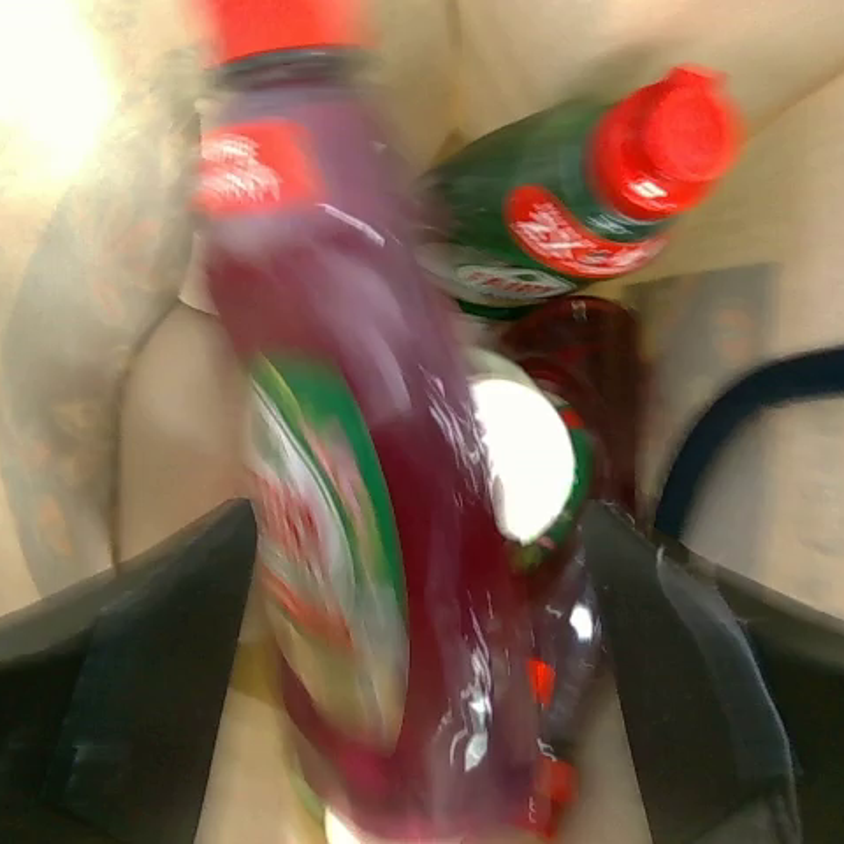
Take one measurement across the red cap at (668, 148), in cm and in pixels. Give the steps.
Actual size ~ 2.9 cm
Edge pixels: (635, 92), (698, 200)
Size in the image = sqrt((698 - 635)**2 + (200 - 92)**2) = 125 px
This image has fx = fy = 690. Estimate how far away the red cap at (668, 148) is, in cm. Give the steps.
Distance from the camera = focal length * actual size / size in the image = 690 * 2.9 / 125 = 16.0 cm
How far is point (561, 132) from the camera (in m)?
0.179
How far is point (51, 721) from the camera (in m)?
0.069
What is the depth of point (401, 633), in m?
0.148
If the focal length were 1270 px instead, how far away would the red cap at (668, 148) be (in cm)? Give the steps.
Distance from the camera = focal length * actual size / size in the image = 1270 * 2.9 / 125 = 29.5 cm
